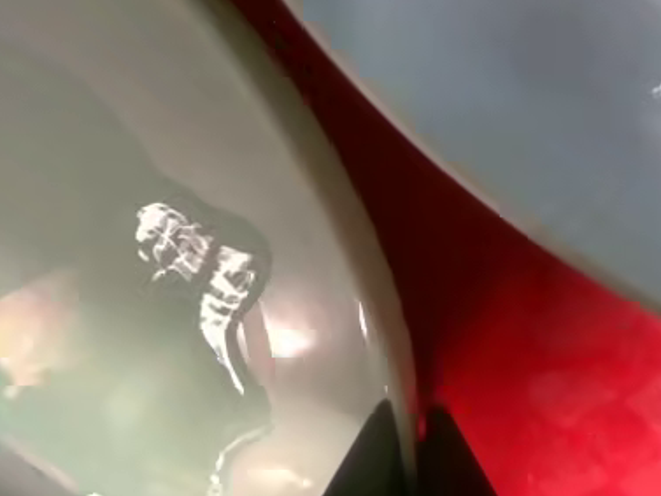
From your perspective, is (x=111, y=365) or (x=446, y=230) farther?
(x=111, y=365)

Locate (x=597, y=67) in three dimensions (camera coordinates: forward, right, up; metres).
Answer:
(0.066, 0.033, 0.022)

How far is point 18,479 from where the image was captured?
0.18 metres

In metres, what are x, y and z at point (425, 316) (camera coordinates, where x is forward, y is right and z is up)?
(0.097, 0.017, -0.012)

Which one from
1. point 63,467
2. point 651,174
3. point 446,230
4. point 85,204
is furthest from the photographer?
point 63,467

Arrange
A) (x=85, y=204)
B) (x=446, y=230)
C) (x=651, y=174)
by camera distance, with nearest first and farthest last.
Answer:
(x=651, y=174) < (x=446, y=230) < (x=85, y=204)

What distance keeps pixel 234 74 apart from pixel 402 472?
6.5 centimetres

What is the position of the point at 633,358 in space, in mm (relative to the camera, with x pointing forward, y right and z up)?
(83, 47, -17)

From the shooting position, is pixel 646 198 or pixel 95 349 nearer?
pixel 646 198

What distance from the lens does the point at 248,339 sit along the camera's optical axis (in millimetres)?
115

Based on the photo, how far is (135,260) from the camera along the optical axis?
0.404 feet

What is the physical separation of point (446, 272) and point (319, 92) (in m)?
0.04

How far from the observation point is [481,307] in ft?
0.30

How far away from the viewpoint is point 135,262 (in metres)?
0.12

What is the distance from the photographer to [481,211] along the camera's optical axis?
3.31 inches

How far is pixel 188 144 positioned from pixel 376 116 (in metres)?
0.04

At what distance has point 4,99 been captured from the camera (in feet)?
0.40

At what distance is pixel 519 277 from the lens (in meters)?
0.09

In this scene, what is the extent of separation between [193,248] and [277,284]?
1.9 cm

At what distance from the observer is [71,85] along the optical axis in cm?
11.3

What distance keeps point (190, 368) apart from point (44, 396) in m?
0.06

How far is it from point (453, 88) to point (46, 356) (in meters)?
0.13

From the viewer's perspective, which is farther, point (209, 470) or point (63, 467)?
point (63, 467)
